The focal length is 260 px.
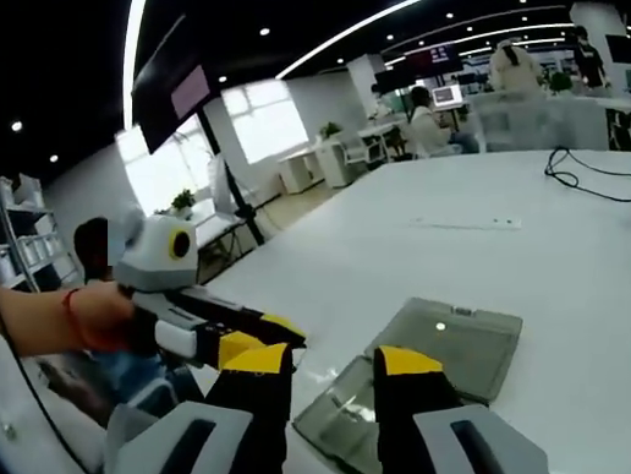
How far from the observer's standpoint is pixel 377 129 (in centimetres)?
335.4

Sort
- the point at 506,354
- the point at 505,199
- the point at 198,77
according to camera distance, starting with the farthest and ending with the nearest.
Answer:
the point at 198,77
the point at 505,199
the point at 506,354

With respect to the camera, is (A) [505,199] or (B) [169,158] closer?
(A) [505,199]

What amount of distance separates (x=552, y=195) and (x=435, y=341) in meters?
0.495

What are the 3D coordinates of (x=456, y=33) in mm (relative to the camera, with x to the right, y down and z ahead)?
(3090, -4607, 3819)

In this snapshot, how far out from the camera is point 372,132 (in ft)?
10.843

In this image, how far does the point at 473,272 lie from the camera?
359 mm

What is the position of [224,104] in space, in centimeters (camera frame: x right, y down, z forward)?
(-189.5, -265.8, 454.5)

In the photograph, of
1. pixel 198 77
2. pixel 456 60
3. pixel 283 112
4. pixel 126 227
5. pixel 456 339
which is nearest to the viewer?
pixel 126 227

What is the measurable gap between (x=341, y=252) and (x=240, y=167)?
4.710 m

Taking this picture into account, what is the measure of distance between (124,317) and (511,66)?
7.928 feet

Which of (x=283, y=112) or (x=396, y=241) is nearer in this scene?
(x=396, y=241)

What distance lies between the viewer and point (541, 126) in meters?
0.672

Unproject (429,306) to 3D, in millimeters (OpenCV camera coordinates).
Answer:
(150, 93, 310)

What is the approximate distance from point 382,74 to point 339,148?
135.1 centimetres

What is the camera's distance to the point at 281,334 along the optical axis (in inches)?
8.24

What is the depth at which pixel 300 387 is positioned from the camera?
0.308 metres

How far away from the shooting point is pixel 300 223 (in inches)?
36.27

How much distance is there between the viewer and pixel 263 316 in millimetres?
219

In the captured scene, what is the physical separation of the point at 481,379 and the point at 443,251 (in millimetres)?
293

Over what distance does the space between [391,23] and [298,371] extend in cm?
563.8

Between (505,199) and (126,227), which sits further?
(505,199)

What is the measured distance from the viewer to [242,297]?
0.603 metres
